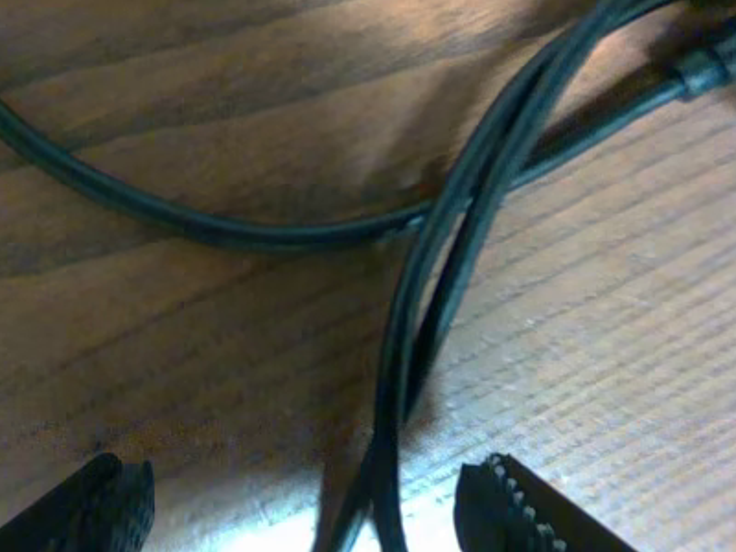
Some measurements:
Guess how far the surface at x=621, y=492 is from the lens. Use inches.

I'd say 4.9 in.

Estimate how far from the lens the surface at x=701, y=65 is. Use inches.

Close to 4.5 in.

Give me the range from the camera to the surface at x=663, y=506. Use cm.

The camera is 12.6 cm from the surface at x=663, y=506.

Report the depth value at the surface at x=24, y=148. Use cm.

Close to 8.9 cm.

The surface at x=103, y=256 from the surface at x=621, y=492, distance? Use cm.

Somewhere around 10.8 cm.

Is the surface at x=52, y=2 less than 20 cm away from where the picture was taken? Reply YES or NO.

YES

